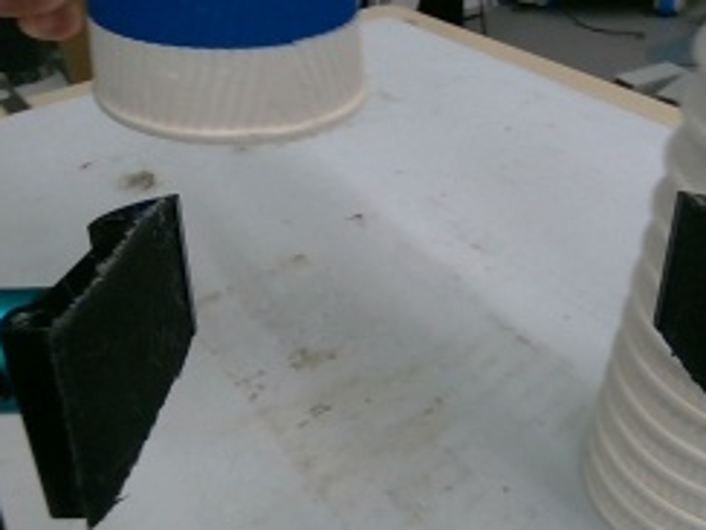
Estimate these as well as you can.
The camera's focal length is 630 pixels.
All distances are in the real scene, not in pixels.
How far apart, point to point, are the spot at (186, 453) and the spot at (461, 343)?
~130 mm
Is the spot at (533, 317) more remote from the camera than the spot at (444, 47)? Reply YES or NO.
NO
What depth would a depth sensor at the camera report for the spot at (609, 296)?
The depth is 314 mm.
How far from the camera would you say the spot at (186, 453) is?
Roughly 256 mm.
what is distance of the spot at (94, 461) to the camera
Around 78 mm.
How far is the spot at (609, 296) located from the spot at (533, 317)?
Roughly 43 mm in a straight line.
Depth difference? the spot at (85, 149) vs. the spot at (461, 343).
180 mm farther.
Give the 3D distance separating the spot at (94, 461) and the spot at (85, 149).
Roughly 445 mm.
